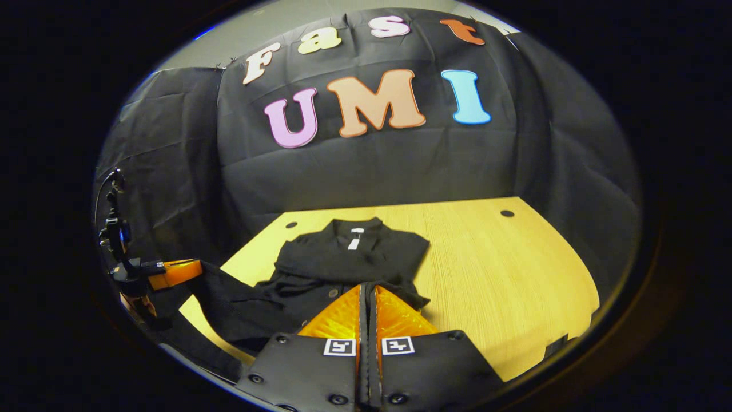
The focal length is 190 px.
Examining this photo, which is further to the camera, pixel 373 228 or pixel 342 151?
pixel 342 151

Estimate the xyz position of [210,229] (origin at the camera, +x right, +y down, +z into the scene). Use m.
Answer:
(-0.865, 0.037, 0.814)

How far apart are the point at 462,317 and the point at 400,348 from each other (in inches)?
10.54

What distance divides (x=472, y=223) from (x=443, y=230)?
4.43 inches

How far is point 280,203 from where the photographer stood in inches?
36.14

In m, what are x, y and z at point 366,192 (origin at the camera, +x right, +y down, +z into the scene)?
(0.018, -0.154, 0.801)

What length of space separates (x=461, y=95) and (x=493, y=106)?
0.502 ft

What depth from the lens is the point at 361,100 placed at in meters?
0.60

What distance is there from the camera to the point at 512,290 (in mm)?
256

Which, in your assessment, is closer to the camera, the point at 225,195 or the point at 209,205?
the point at 209,205

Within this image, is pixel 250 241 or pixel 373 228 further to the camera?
pixel 250 241

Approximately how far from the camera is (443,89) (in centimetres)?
50.3

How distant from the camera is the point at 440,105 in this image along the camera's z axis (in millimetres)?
546

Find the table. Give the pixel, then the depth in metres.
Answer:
(503,274), 0.303 metres

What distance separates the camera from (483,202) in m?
0.66

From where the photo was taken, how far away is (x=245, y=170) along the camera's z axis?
0.85m

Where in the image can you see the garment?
(349, 257)

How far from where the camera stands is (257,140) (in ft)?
2.47

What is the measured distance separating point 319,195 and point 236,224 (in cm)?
65.3
